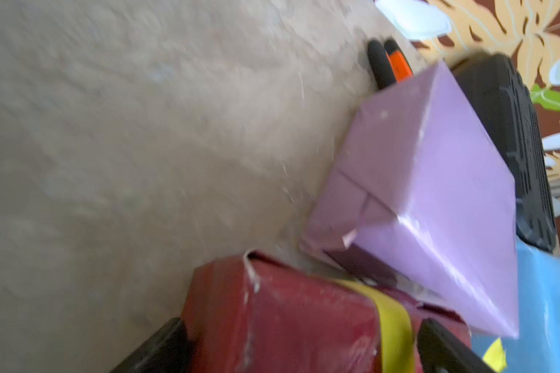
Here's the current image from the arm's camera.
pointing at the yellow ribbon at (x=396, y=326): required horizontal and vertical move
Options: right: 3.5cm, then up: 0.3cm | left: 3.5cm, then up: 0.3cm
right: 3.5cm, then up: 0.3cm
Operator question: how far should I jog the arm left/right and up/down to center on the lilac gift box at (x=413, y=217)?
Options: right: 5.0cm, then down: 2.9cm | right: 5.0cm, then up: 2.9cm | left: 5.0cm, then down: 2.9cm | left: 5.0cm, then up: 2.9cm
right: 5.0cm, then up: 2.9cm
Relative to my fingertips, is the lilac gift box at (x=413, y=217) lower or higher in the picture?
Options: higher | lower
higher
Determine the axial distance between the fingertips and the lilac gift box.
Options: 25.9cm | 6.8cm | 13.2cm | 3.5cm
3.5cm
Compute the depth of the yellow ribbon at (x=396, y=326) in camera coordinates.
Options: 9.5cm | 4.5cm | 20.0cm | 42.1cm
9.5cm
